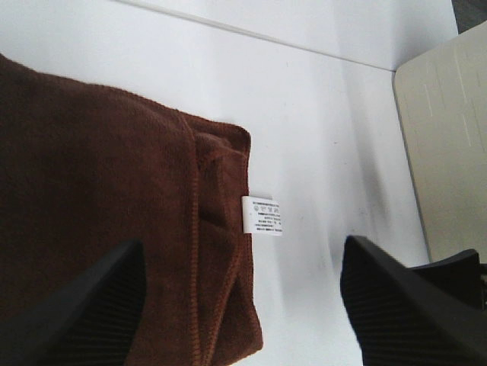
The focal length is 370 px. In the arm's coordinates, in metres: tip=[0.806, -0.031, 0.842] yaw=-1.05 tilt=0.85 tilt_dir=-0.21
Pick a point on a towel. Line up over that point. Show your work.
Towel: at (100, 175)
Where the gripper would land: (114, 259)
Gap right in the image: about -0.015 m
Gap up in the image: about 0.043 m
Image right, in the arm's axes = (cos(yaw), sin(yaw)) = (cos(-1.05), sin(-1.05)) = (0.498, -0.867)
Image up, in the arm's axes = (-sin(yaw), cos(yaw)) = (0.867, 0.498)
Move = gap right * image right + gap up * image up = -0.015 * (0.498, -0.867) + 0.043 * (0.867, 0.498) = (0.030, 0.034) m
New position = tip + move = (0.806, -0.031) + (0.030, 0.034) = (0.836, 0.003) m
Length of the move = sqrt(0.030^2 + 0.034^2) = 0.045 m
Already lined up (within 0.02 m)? 0.045 >= 0.02, so no
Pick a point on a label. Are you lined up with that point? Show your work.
Label: at (262, 216)
Where the gripper would land: (114, 259)
Gap right in the image: about 0.096 m
Gap up in the image: about 0.030 m
Image right, in the arm's axes = (cos(yaw), sin(yaw)) = (cos(-1.05), sin(-1.05)) = (0.498, -0.867)
Image up, in the arm's axes = (-sin(yaw), cos(yaw)) = (0.867, 0.498)
Move = gap right * image right + gap up * image up = 0.096 * (0.498, -0.867) + 0.030 * (0.867, 0.498) = (0.074, -0.068) m
New position = tip + move = (0.806, -0.031) + (0.074, -0.068) = (0.880, -0.099) m
Length of the move = sqrt(0.074^2 + (-0.068)^2) = 0.100 m
Lined up (within 0.02 m)? 0.100 >= 0.02, so no
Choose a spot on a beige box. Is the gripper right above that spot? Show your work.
Beige box: at (449, 137)
Where the gripper would land: (114, 259)
Gap right in the image: about 0.301 m
Gap up in the image: about 0.118 m
Image right, in the arm's axes = (cos(yaw), sin(yaw)) = (cos(-1.05), sin(-1.05)) = (0.498, -0.867)
Image up, in the arm's axes = (-sin(yaw), cos(yaw)) = (0.867, 0.498)
Move = gap right * image right + gap up * image up = 0.301 * (0.498, -0.867) + 0.118 * (0.867, 0.498) = (0.252, -0.202) m
New position = tip + move = (0.806, -0.031) + (0.252, -0.202) = (1.058, -0.233) m
Length of the move = sqrt(0.252^2 + (-0.202)^2) = 0.323 m
Lined up (within 0.02 m)? 0.323 >= 0.02, so no
